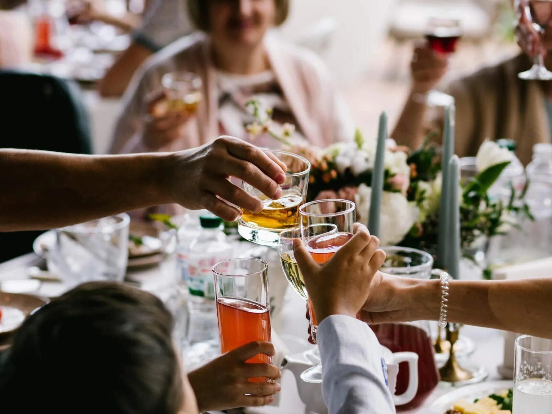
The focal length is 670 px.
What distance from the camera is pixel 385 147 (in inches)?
58.0

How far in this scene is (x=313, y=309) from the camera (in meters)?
1.02

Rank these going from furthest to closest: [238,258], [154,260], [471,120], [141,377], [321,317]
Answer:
[471,120]
[154,260]
[238,258]
[321,317]
[141,377]

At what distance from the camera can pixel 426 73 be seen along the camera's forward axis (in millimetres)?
2345

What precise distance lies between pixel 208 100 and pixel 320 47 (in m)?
2.14

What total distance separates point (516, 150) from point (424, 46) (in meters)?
0.58

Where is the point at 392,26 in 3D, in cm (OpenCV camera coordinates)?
(125, -194, 721)

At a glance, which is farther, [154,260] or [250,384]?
[154,260]

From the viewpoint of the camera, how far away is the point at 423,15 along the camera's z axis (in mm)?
7347

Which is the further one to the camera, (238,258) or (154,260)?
(154,260)

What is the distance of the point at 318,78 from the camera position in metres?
2.92

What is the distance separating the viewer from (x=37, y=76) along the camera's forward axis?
2555 mm

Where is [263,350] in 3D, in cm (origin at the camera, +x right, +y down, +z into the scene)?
(-2, 23, 107)

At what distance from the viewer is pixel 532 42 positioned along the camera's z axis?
1747 mm

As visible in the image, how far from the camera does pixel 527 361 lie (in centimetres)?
114

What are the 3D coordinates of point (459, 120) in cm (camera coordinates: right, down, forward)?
(71, -33, 260)

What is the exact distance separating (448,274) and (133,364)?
30.1 inches

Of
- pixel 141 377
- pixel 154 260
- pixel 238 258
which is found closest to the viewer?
pixel 141 377

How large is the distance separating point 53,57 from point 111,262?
2952 mm

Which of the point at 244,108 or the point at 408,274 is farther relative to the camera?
the point at 244,108

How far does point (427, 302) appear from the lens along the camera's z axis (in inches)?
48.8

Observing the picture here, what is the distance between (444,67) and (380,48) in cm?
686

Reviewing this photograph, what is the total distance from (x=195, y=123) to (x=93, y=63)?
1.83 meters
